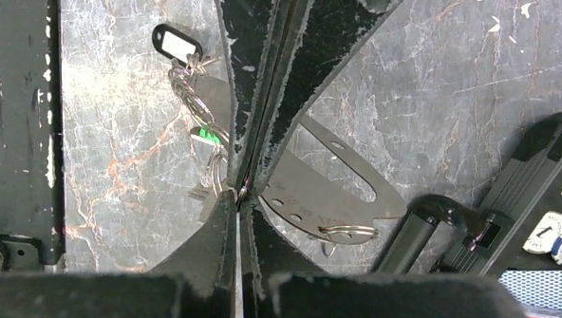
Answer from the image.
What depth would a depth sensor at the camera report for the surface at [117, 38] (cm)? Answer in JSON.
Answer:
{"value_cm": 29.9}
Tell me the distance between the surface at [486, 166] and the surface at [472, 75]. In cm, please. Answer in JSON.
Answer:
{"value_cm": 8.2}
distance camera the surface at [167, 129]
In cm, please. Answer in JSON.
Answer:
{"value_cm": 32.6}
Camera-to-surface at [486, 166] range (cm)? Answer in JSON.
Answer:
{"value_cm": 36.9}
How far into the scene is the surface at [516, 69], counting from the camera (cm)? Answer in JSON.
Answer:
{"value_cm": 34.3}
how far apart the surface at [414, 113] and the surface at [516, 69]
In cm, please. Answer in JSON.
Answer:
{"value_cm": 8.6}
